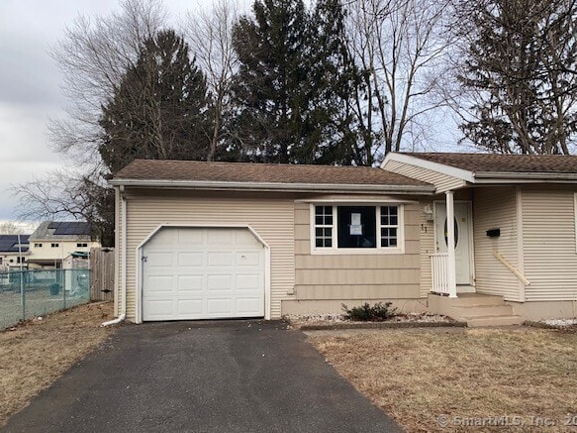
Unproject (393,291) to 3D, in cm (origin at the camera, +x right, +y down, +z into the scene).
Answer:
(232, 166, 1016)

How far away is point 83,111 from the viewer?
21.5 m

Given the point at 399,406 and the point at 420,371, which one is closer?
the point at 399,406

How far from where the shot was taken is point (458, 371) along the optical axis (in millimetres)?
5796

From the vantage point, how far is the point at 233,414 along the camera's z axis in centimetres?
449

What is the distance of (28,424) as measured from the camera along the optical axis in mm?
4238

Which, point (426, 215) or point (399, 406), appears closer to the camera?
point (399, 406)

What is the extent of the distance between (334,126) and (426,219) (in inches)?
524

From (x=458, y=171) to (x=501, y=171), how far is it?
770 millimetres

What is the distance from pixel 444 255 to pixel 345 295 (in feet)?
7.48

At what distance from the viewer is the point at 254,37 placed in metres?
23.2

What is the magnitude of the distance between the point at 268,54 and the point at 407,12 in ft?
42.0

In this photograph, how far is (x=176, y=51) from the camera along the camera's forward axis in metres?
23.2

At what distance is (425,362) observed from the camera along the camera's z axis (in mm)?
6225

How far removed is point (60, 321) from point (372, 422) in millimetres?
8335

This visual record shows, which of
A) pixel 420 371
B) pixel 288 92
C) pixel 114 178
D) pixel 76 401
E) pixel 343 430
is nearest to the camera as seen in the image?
pixel 343 430

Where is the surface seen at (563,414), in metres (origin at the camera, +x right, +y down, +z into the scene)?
(2.58, 1.86, 4.32)

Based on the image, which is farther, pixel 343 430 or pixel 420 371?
pixel 420 371

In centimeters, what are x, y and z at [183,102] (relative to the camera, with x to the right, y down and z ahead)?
(-515, -559, 2251)

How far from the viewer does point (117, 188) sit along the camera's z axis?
932 cm

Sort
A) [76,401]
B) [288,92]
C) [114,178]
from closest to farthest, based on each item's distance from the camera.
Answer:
[76,401], [114,178], [288,92]

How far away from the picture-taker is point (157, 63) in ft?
73.3

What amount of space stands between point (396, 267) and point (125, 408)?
22.7 feet
